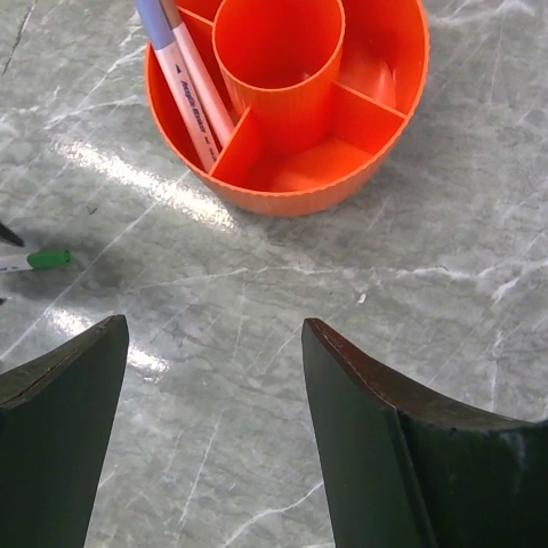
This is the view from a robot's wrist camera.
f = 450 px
Q: Given the gripper's current pointing direction, how far ahead of the fingertips is the pen seen at 159,33?
A: About 0.163 m.
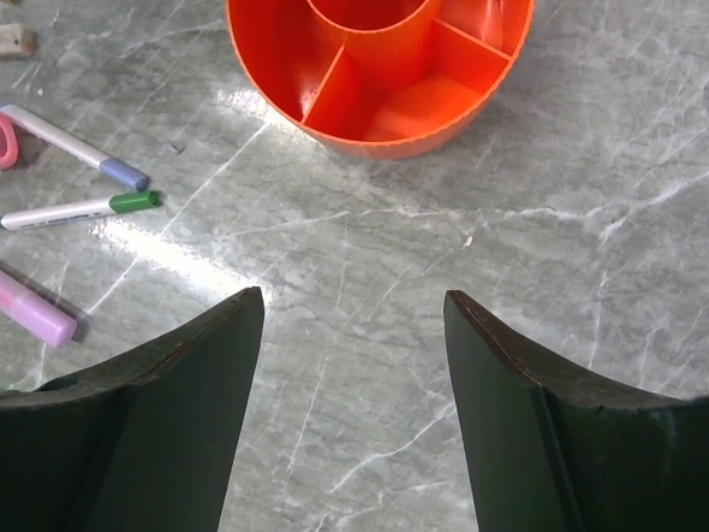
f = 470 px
Q: Given the gripper's current pointing direction, how far ahead of the fingertips is the purple cap seen at 34,312?
A: About 0.092 m.
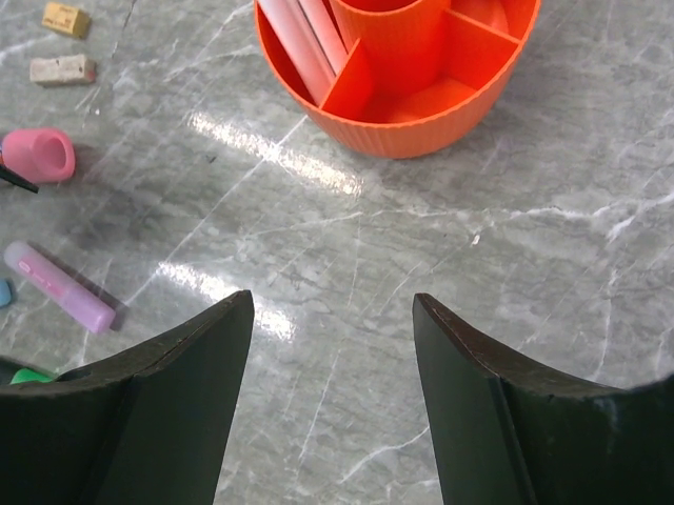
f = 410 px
Q: Given the gripper's current pointing direction, how far ahead of the fingertips is the orange pot seen at 429,65?
A: About 0.159 m.
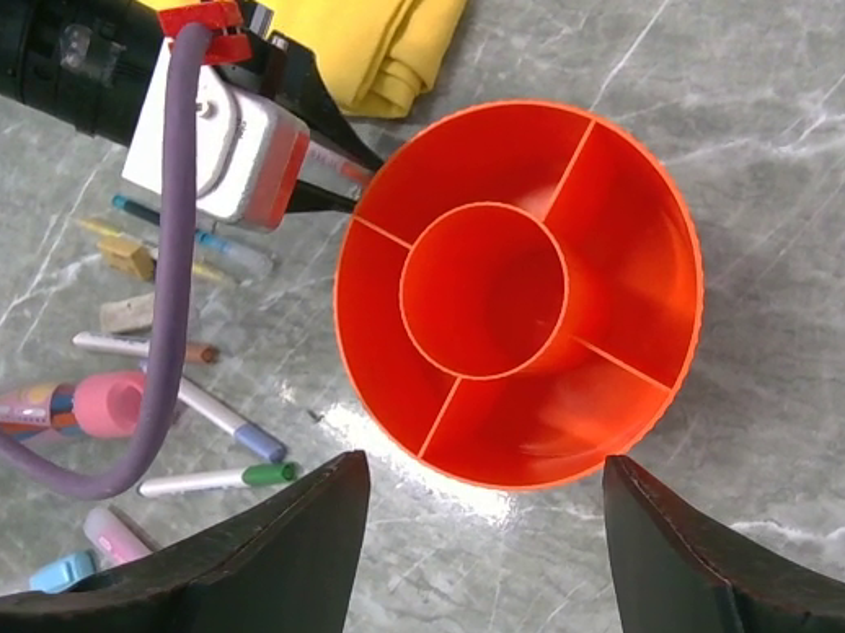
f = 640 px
Q: Given the gripper's current pointing direction, how far ahead of the fingertips is the pink cap seen at 106,400?
A: About 0.163 m.
